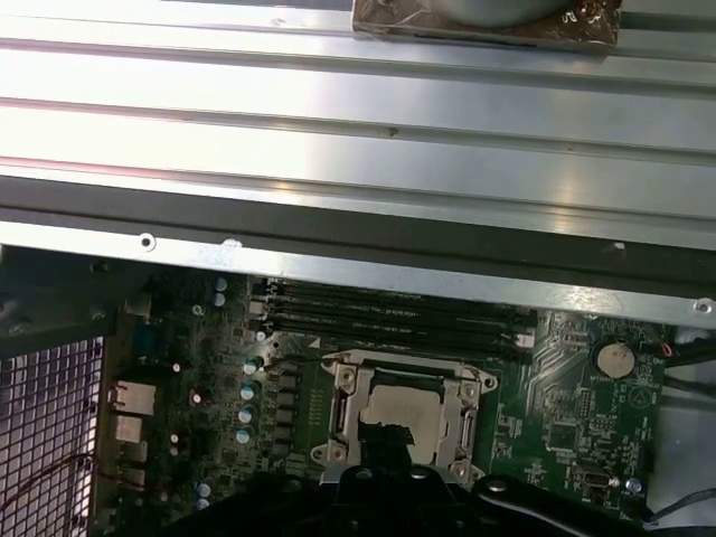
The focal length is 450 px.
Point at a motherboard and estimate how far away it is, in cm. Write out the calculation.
Pixel: (250, 377)
Edge pixels: (109, 398), (651, 452)
Apparent span = √((651 - 109)² + (452 - 398)²) = 545 px
True span ≈ 30.9 cm
Distance = focal length · true span / apparent span = 450 · 30.9 / 545 = 25.5 cm
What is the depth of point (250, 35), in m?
0.288
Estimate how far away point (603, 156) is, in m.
0.272
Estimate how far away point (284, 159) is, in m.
0.288
